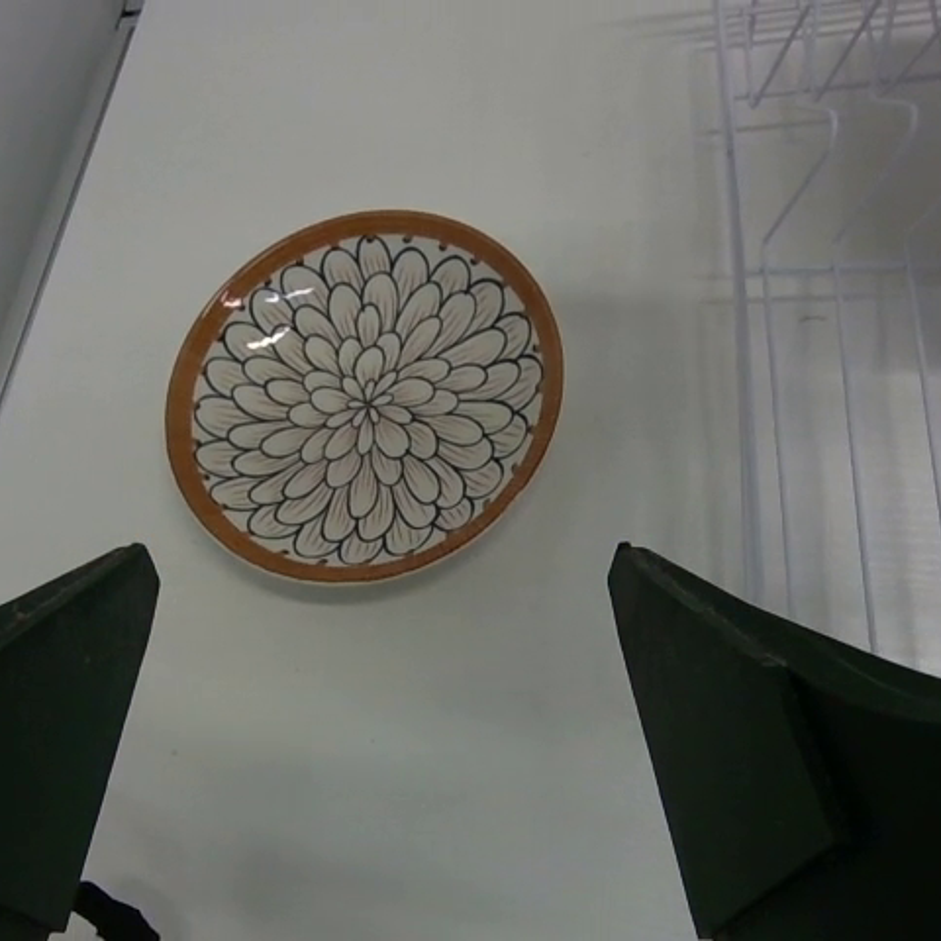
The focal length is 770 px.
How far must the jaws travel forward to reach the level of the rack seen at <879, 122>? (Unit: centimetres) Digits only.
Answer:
31.8
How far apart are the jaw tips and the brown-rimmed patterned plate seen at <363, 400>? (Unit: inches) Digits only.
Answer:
10.3
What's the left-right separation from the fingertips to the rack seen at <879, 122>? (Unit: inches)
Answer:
right 10.1
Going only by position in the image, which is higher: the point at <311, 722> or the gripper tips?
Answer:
the gripper tips
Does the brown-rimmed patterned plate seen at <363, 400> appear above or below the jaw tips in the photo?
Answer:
above
